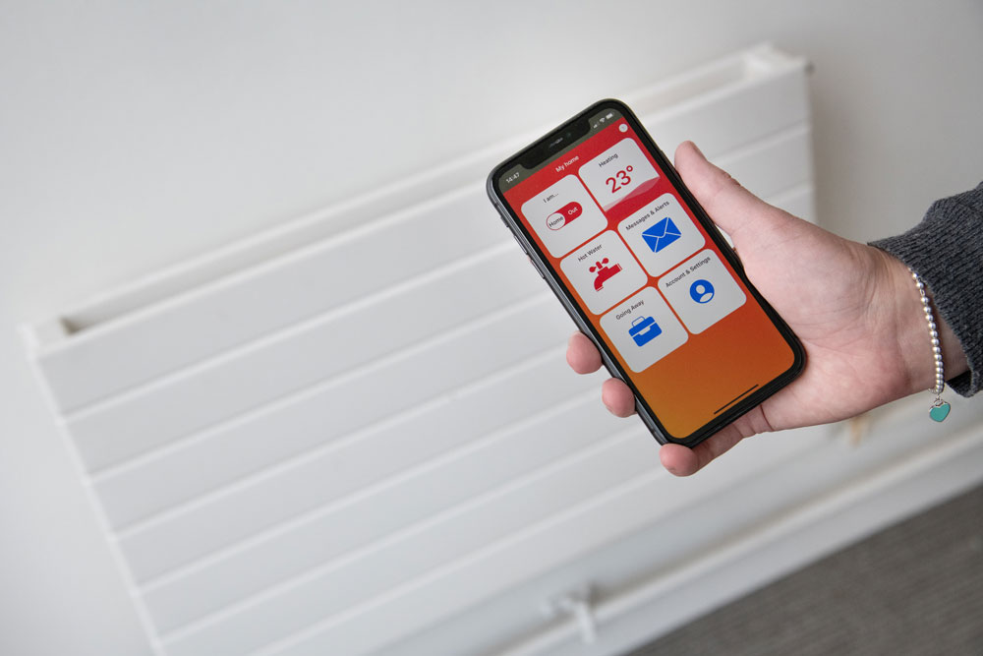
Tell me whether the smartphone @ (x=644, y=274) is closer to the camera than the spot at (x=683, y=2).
Yes.

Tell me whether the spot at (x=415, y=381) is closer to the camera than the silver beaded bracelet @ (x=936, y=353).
No.

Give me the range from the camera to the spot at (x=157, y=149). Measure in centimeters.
About 62.0 cm.

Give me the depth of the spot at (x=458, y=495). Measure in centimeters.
About 68.7 cm.

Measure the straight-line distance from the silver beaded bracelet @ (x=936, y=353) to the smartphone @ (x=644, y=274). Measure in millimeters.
About 131 mm.

